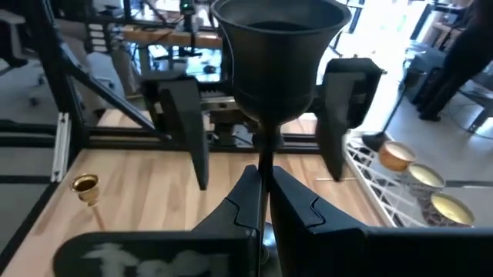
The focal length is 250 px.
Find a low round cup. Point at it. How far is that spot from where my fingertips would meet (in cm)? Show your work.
Where the fingertips would meet: pixel (269, 179), depth ≈ 10.9 cm
Low round cup: pixel (396, 161), depth ≈ 46.5 cm
Ahead = object depth - fingertip depth = 46.5 - 10.9 = 35.6 cm
Right of the fingertips ≈ 27.2 cm
Down from the fingertips ≈ 2.8 cm
Straight-line distance = sqrt(ahead^2 + right^2 + down^2) = sqrt(35.6^2 + 27.2^2 + 2.8^2) = 44.9 cm
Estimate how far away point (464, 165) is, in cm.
216.9
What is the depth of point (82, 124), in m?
0.596
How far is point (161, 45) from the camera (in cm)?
151.3
